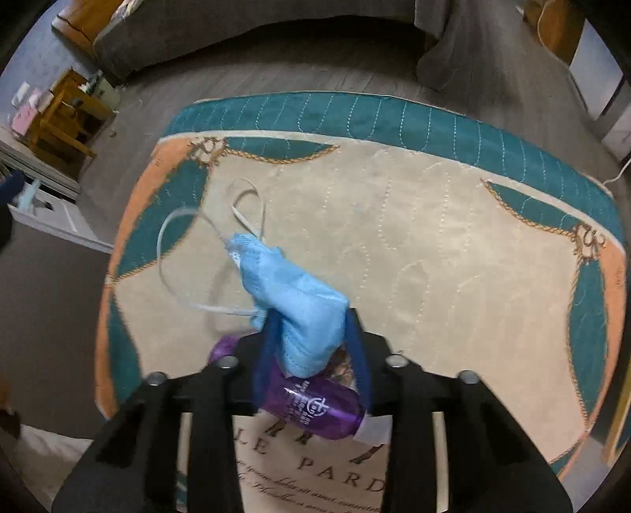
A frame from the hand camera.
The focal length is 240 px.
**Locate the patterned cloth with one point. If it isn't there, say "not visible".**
(434, 257)

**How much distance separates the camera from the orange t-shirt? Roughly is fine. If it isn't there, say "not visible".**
not visible

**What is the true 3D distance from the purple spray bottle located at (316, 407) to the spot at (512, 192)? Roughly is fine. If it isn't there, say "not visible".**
17 centimeters

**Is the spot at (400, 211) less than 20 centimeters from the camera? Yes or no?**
Yes

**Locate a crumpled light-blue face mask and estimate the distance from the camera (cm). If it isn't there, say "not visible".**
(300, 312), 11 centimeters

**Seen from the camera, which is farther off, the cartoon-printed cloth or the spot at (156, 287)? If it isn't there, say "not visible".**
not visible

